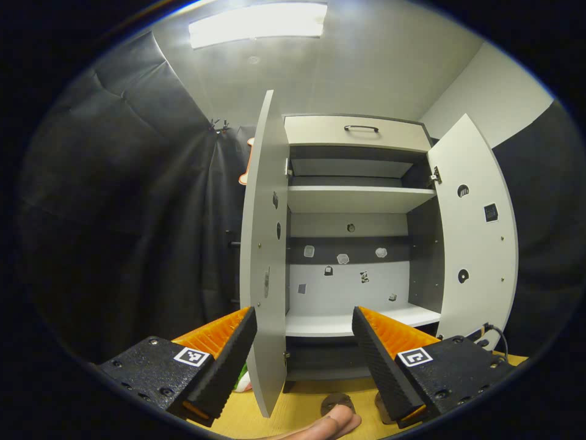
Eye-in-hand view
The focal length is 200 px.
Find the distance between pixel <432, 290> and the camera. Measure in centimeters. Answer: 47.2
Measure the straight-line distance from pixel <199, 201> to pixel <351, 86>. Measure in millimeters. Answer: 1878
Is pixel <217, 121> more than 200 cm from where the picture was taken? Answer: No.
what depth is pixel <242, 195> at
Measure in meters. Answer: 0.895
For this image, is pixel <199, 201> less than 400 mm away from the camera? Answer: No.
